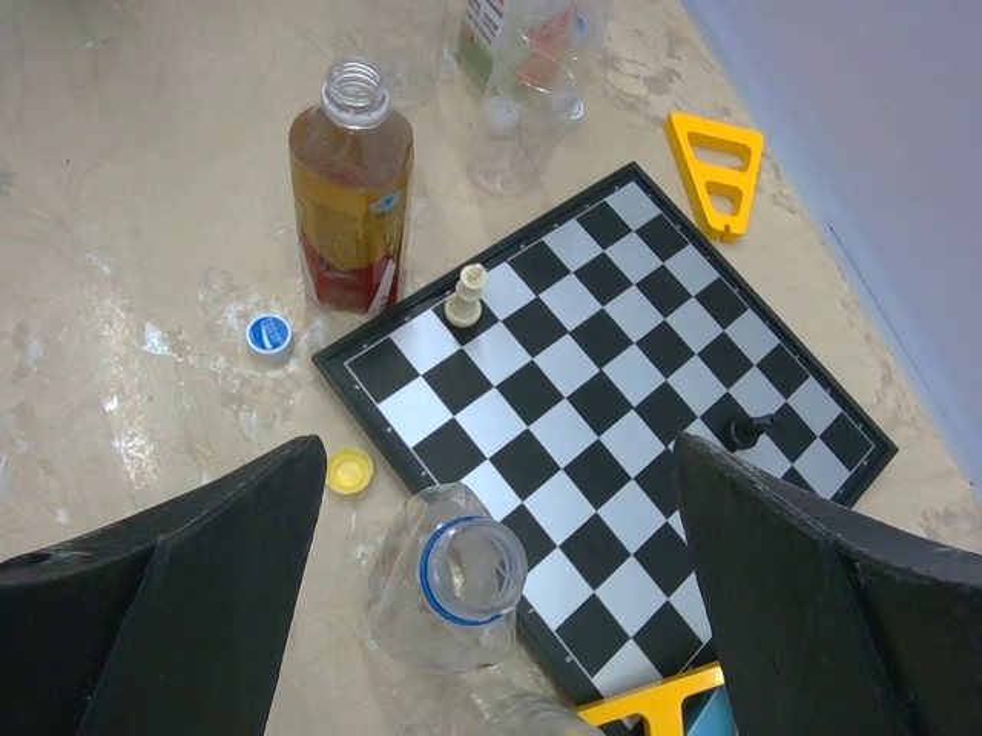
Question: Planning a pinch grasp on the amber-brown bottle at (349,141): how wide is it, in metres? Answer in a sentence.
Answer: The real-world width of the amber-brown bottle at (349,141) is close to 0.062 metres.

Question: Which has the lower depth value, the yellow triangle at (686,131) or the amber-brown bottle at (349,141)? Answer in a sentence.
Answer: For the yellow triangle at (686,131) versus the amber-brown bottle at (349,141), closer to the camera is the amber-brown bottle.

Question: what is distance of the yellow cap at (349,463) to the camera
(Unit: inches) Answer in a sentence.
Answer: From the lens, the yellow cap at (349,463) is about 15.3 inches away.

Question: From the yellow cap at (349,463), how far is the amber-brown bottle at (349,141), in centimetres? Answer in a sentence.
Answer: The segment joining the yellow cap at (349,463) and the amber-brown bottle at (349,141) has a length of 19.7 centimetres.

